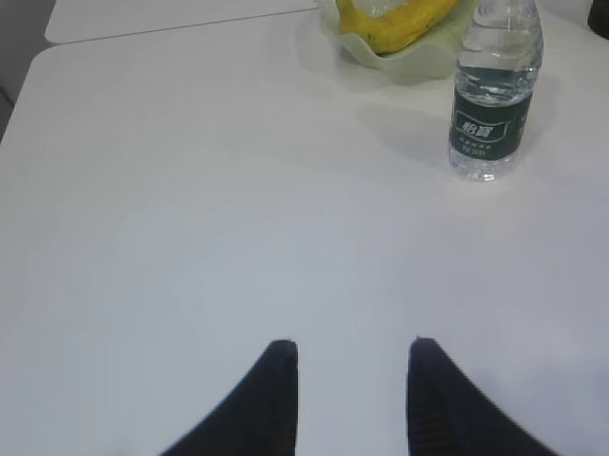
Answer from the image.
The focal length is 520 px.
Q1. For the bottle at column 499, row 61, give the up-or-down offset from the gripper's boresight in the wrist image. (Unit: m)
A1. 0.059 up

Q2. teleop check: sideways distance from claw to the bottle at column 499, row 61, in m?
A2. 0.104 to the right

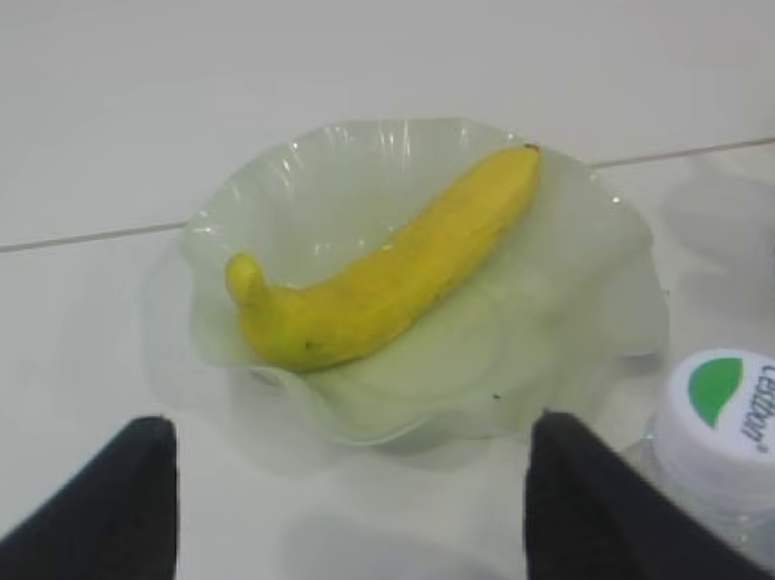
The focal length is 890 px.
Q3. teleop check: sideways distance from claw to the banana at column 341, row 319, in m?
A3. 0.002 to the left

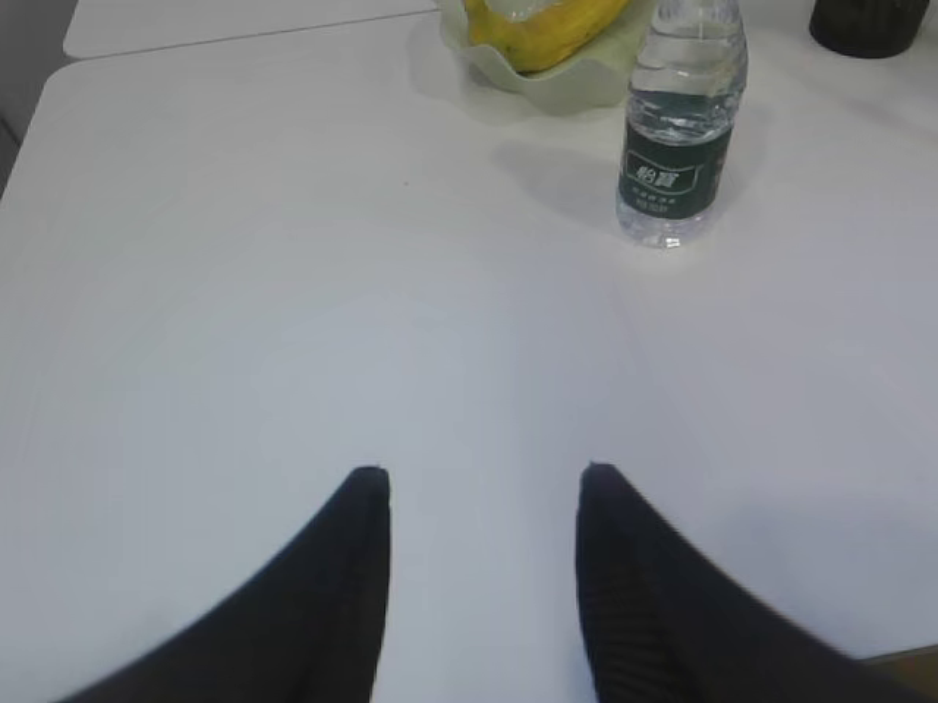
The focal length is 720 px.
Q4. teleop check: sideways distance from claw to the bottle at column 689, row 76, in m?
A4. 0.106 to the right

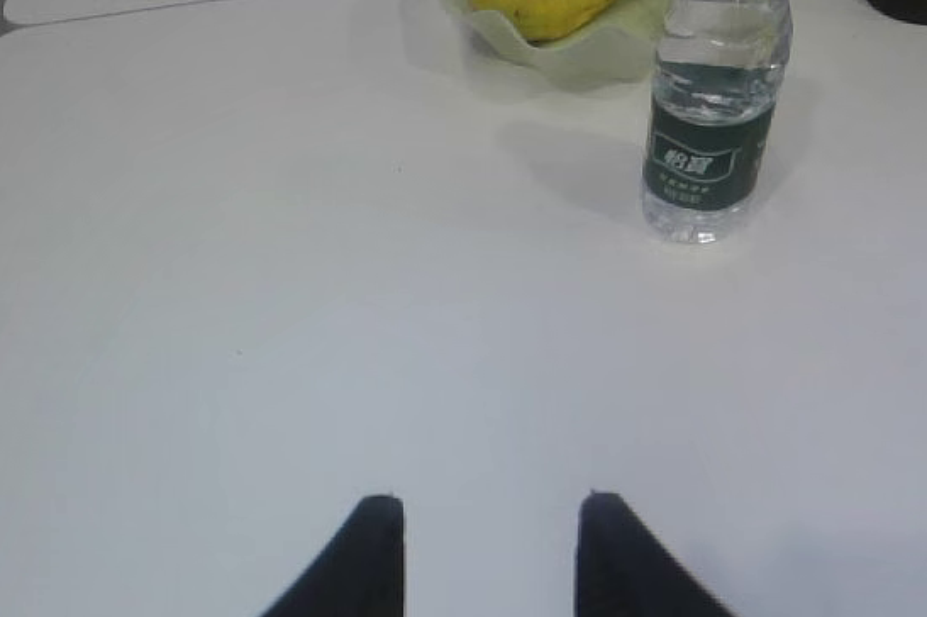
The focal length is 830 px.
Q5. teleop check: sideways distance from claw to the bottle at column 722, row 50, in m?
A5. 0.104 to the right

